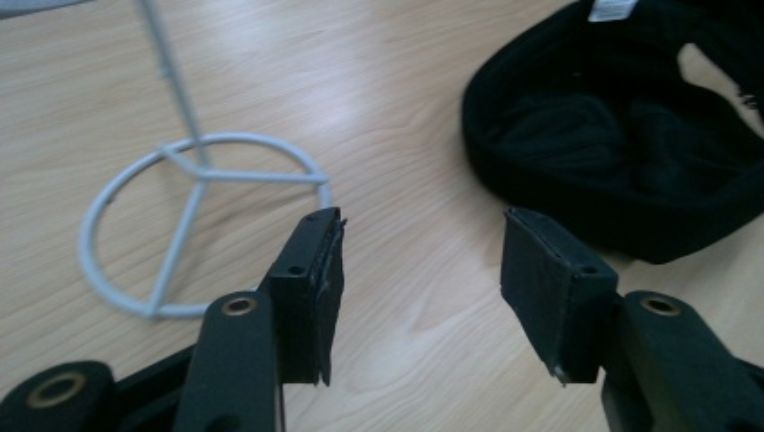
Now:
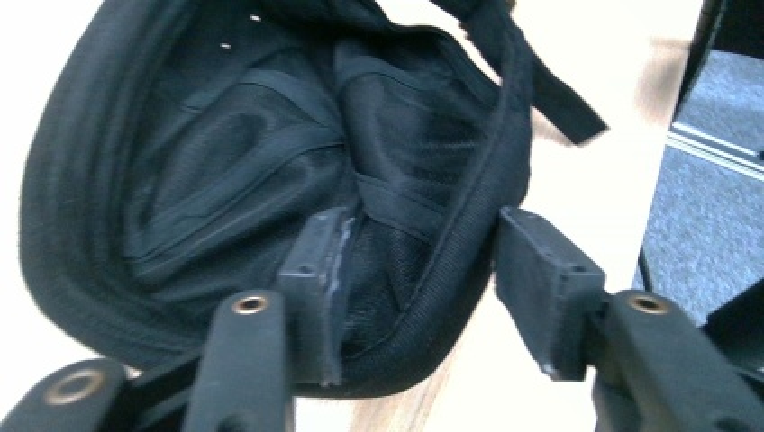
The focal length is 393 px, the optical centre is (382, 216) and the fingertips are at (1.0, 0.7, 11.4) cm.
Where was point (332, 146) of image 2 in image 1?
[621, 147]
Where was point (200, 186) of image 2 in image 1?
[532, 139]
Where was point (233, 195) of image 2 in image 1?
[553, 150]
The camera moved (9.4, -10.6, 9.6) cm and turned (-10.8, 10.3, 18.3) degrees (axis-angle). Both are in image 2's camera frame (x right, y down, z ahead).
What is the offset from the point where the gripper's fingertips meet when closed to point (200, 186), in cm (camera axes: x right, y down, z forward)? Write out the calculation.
Same point in image 1: (532, 139)
Lens distortion: small
Corrected for the turn = (532, 139) rotated by (10.8, -10.3, -18.3) degrees = (420, 31)
Parallax in x = 420 − 200 = 220 px
Pixels from centre = 420 − 382 = 38 px
Depth = (focal length × move right − pixels from centre × move ahead) ÷ parallax = (393 × 9.4 − 38 × 9.6) ÷ 220 = (3694.2 − 364.8) ÷ 220 = 3329.4 ÷ 220 = 15.1 cm
Right of the camera = (x − centre x) × depth ÷ focal length = (200 − 382) × 15.1 ÷ 393 = -7.0 cm
Down from the camera = (y − centre y) × depth ÷ focal length = (186 − 216) × 15.1 ÷ 393 = -1.2 cm
Offset = (right, down, depth) − fingertips = (-7.0, -1.2, 15.1) − (1.0, 0.7, 11.4) = (-8.0, -1.9, 3.7) cm
Would closing now pinch that exact spot? no
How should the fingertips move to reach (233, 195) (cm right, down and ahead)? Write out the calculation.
Same point in image 1: (553, 150)
Lens distortion: small
Corrected for the turn = (553, 150) rotated by (10.8, -10.3, -18.3) degrees = (442, 37)
Parallax in x = 442 − 233 = 209 px
Pixels from centre = 442 − 382 = 60 px
Depth = (focal length × move right − pixels from centre × move ahead) ÷ parallax = (393 × 9.4 − 60 × 9.6) ÷ 209 = (3694.2 − 576) ÷ 209 = 3118.2 ÷ 209 = 14.9 cm
Right of the camera = (x − centre x) × depth ÷ focal length = (233 − 382) × 14.9 ÷ 393 = -5.6 cm
Down from the camera = (y − centre y) × depth ÷ focal length = (195 − 216) × 14.9 ÷ 393 = -0.8 cm
Offset = (right, down, depth) − fingertips = (-5.6, -0.8, 14.9) − (1.0, 0.7, 11.4) = (-6.6, -1.5, 3.5) cm
Would closing now pinch that exact spot? no
